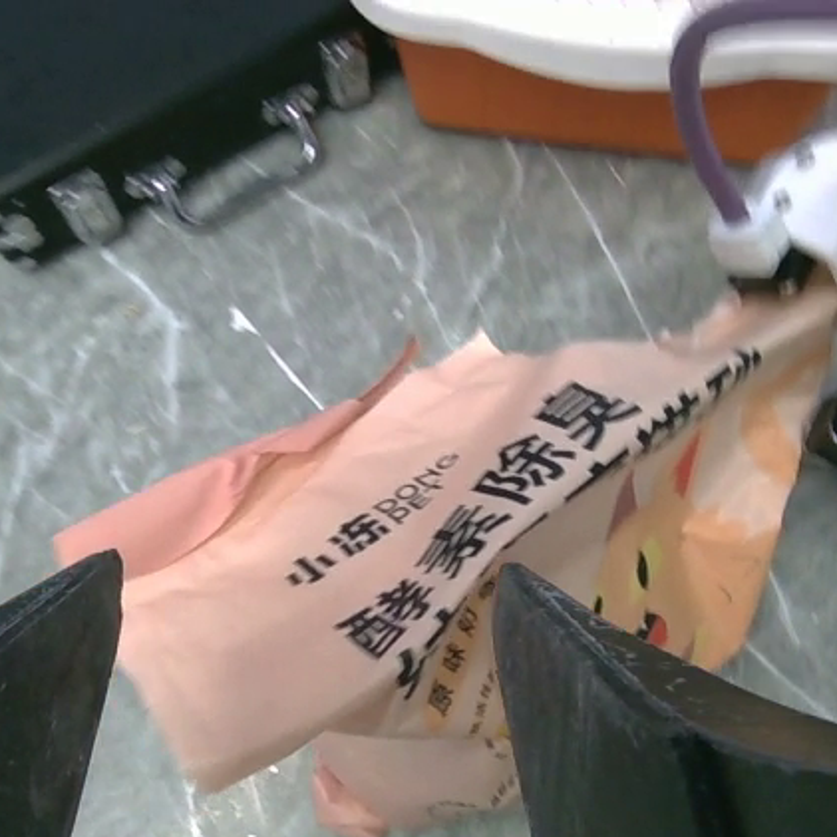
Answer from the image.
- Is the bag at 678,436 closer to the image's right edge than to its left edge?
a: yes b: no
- a: yes
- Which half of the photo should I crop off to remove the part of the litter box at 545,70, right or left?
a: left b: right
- b: right
